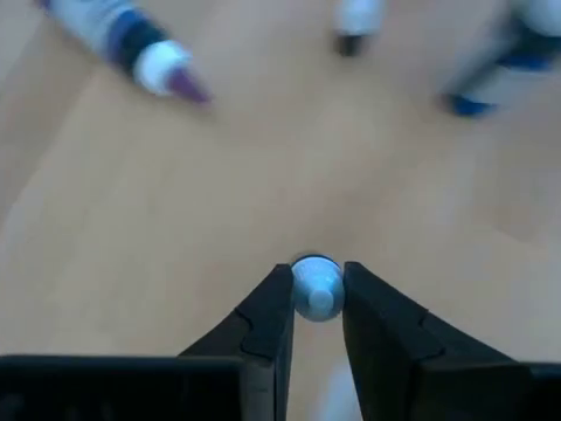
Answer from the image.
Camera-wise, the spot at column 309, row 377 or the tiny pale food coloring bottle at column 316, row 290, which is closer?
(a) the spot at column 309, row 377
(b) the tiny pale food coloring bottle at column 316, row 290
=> b
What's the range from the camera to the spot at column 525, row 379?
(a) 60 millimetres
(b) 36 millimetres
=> b
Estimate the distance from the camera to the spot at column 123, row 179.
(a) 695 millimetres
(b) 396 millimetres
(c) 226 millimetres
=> c
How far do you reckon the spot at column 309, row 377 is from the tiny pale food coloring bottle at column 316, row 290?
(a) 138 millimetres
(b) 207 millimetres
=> a
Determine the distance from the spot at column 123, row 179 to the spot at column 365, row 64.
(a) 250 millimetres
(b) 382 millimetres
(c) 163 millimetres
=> c
